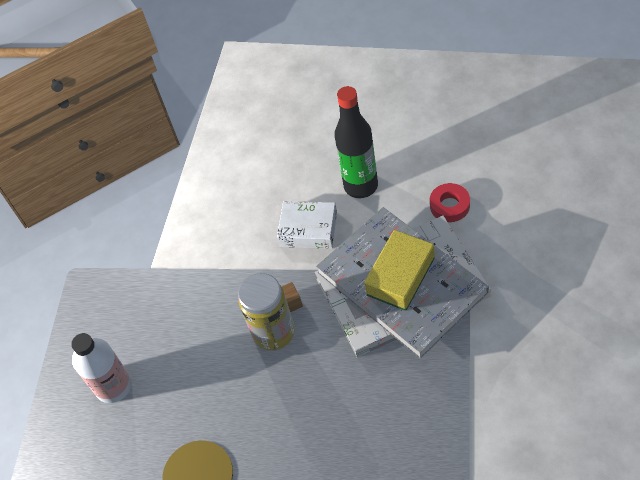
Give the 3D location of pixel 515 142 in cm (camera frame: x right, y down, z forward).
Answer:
(33.8, -16.8, 163.7)

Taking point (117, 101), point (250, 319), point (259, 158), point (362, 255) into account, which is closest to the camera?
point (250, 319)

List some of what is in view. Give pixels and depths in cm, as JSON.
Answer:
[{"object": "jar", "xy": [266, 311], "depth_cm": 137.1}]

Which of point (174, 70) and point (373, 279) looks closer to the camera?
point (373, 279)

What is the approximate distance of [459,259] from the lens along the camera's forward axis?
1.492m

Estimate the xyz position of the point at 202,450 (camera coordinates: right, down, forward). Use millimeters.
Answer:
(-173, 309, 1391)

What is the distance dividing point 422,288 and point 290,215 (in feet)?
0.879

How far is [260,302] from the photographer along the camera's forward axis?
1370 mm

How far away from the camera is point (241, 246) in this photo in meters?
1.590

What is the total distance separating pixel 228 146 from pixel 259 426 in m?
0.548

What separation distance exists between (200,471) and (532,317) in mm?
549

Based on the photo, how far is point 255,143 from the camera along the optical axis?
1711 mm

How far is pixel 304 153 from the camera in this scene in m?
1.683

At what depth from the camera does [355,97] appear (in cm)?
143.5

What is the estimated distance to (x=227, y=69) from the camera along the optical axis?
71.72 inches

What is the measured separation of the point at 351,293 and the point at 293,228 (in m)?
0.170

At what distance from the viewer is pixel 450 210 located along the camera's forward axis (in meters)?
1.553

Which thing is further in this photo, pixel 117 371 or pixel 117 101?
pixel 117 101
